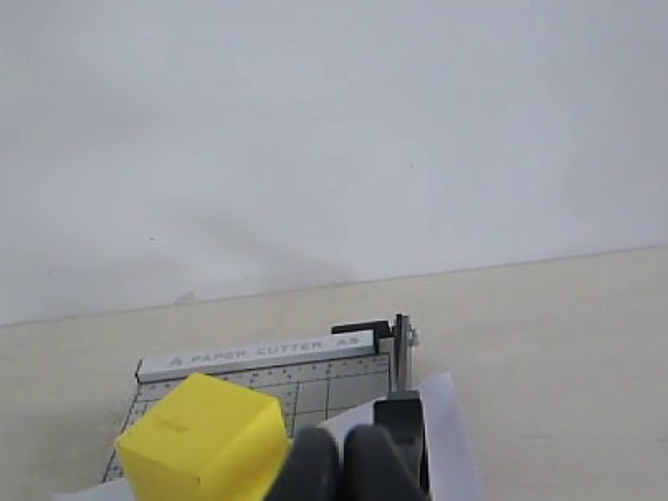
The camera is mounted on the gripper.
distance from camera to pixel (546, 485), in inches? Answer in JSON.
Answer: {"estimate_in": 18.4}
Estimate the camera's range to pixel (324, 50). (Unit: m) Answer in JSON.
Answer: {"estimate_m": 0.594}
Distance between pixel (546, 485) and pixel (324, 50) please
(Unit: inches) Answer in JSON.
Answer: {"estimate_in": 13.1}
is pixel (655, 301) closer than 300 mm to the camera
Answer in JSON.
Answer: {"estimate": false}
